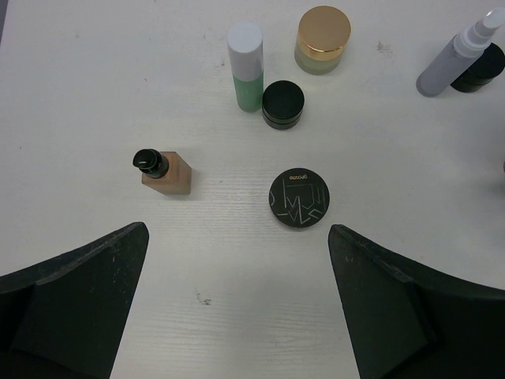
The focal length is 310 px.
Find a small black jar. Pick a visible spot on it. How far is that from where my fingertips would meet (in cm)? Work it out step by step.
Where the fingertips would meet: pixel (238, 229), depth ~ 14.9 cm
Small black jar: pixel (283, 105), depth ~ 32.4 cm
Forward = object depth - fingertip depth = 32.4 - 14.9 = 17.5 cm
Right of the fingertips ~ 4.1 cm
Down from the fingertips ~ -11.1 cm
Distance = sqrt(forward**2 + right**2 + down**2) = sqrt(17.5**2 + 4.1**2 + (-11.1)**2) = 21.1 cm
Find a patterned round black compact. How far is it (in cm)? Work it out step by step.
Pixel: (299, 198)
Opposite edges: (268, 198), (329, 198)
Apparent span = 329 - 268 = 61 px
Real span ~ 6.1 cm
Distance from the camera = focal length * real span / apparent span = 310 * 6.1 / 61 = 31.0 cm
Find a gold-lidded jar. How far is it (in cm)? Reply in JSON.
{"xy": [323, 40], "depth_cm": 31.9}
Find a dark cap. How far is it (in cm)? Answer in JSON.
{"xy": [148, 161], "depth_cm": 25.5}
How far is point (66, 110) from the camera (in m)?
0.367
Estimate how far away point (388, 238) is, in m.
0.327
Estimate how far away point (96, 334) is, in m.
0.101
